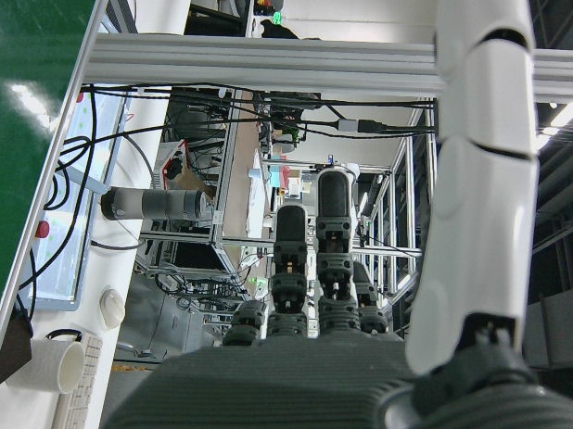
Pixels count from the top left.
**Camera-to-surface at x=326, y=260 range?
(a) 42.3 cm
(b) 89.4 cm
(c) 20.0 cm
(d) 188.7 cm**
(c) 20.0 cm

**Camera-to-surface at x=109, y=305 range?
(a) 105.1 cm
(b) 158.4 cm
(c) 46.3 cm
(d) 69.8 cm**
(a) 105.1 cm

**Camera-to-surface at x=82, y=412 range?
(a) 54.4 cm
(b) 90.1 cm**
(b) 90.1 cm

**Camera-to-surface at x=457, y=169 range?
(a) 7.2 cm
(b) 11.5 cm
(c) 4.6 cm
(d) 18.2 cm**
(a) 7.2 cm

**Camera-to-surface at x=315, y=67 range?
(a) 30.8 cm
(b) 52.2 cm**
(b) 52.2 cm

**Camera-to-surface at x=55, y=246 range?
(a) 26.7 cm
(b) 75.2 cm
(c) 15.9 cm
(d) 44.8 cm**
(b) 75.2 cm

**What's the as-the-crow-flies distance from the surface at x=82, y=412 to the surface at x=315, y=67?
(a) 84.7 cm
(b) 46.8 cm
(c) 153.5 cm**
(a) 84.7 cm

